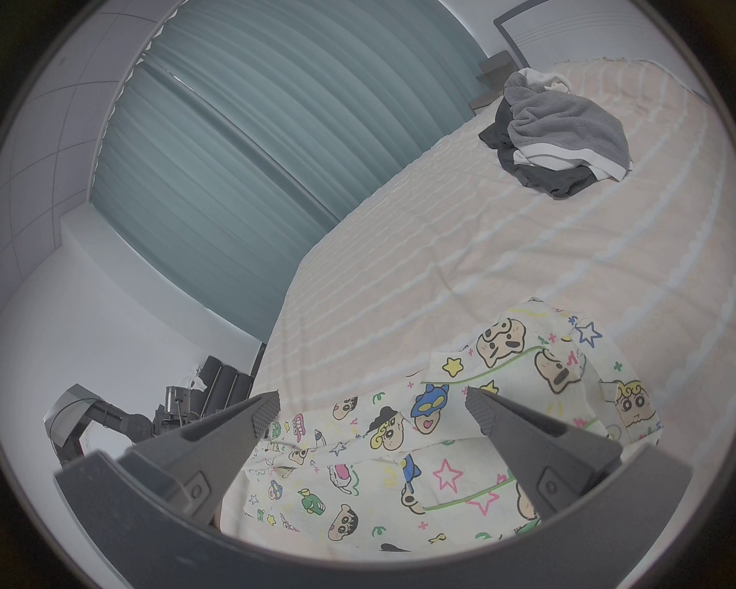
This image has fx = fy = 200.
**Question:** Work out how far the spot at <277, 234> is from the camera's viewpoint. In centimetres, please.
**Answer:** 144 centimetres or so.

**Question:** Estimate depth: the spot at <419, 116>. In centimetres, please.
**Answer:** Looks like 100 centimetres.

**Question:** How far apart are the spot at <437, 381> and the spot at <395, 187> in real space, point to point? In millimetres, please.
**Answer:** 869 millimetres

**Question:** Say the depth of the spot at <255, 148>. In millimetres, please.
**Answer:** Around 1039 millimetres.

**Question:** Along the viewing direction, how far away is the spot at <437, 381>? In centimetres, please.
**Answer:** Roughly 19 centimetres from the viewpoint.

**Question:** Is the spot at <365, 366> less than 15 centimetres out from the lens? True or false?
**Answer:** false

